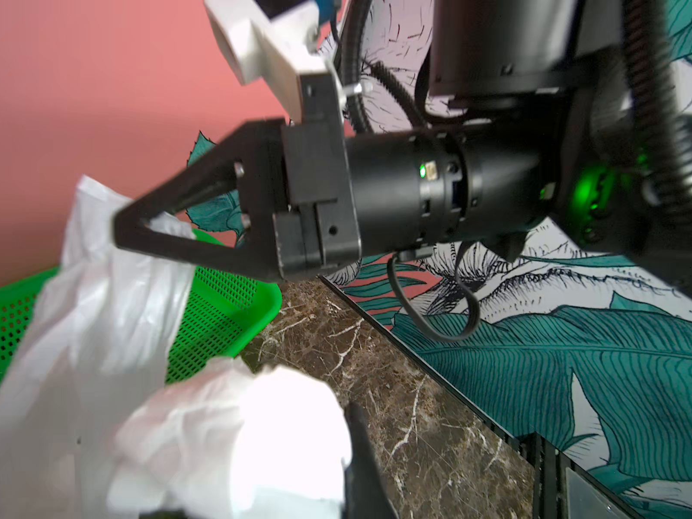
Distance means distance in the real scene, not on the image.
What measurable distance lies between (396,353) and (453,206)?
0.574 meters

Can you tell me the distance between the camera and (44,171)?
0.355 metres

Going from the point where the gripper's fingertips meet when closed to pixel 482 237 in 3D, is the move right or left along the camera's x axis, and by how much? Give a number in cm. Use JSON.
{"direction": "right", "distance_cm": 7.0}

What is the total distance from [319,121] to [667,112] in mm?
114

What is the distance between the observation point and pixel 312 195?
0.091 m

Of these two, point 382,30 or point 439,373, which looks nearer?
point 382,30

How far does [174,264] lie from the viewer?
132 mm

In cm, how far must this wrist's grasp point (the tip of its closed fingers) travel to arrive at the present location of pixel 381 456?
45.4

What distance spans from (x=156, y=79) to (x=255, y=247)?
1.435 ft

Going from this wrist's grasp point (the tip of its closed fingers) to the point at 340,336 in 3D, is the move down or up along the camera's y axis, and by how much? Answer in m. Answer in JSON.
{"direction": "down", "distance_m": 0.106}

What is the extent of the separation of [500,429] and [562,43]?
0.705 metres

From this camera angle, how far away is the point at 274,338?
56.1cm

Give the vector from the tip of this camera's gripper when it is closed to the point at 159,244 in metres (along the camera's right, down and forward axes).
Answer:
(-0.078, -0.054, 0.027)

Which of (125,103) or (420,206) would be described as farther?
(125,103)

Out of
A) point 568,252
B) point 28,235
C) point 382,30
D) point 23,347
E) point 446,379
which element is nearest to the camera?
point 23,347

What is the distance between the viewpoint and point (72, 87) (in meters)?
0.335

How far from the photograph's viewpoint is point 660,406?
506 mm

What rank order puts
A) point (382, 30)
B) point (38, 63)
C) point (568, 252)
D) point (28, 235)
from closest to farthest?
point (38, 63) → point (28, 235) → point (568, 252) → point (382, 30)

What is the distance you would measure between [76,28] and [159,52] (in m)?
0.092

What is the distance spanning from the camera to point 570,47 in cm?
11.0

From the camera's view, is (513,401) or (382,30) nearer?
(382,30)

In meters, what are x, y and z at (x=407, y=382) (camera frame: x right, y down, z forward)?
(0.124, 0.235, 0.604)

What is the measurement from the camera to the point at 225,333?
0.523m

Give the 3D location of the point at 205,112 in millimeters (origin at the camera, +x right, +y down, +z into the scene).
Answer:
(-241, -235, 482)

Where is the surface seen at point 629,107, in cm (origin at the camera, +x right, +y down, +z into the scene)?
(10.2, -5.1, 10.7)

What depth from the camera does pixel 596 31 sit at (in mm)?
106

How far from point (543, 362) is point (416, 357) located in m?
0.252
